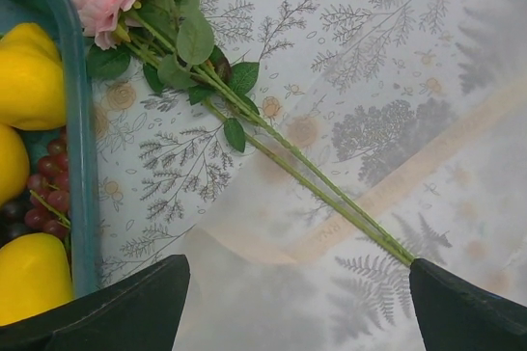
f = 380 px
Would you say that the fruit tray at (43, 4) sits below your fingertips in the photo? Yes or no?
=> No.
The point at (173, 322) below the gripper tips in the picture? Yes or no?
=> Yes.
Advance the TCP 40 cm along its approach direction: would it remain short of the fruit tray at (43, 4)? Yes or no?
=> No
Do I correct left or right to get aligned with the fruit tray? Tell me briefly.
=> The answer is left.
